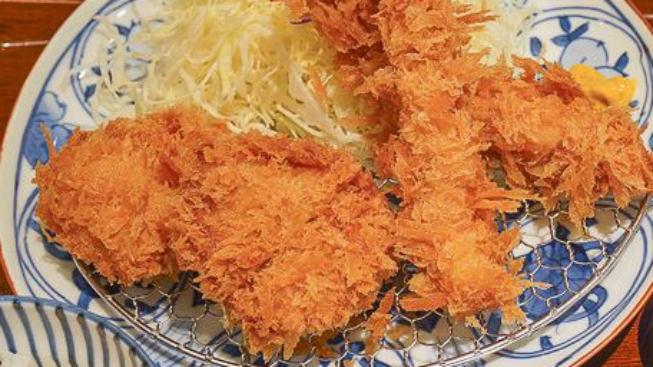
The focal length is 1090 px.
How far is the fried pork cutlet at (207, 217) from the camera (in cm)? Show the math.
Opposite edges: (52, 149), (368, 309)
Actual size: about 12.3 cm
Size in pixels = sqrt((368 - 52)^2 + (309 - 149)^2) = 354 px
Distance = focal length * actual size / size in pixels = 1090 * 12.3 / 354 = 37.9 cm
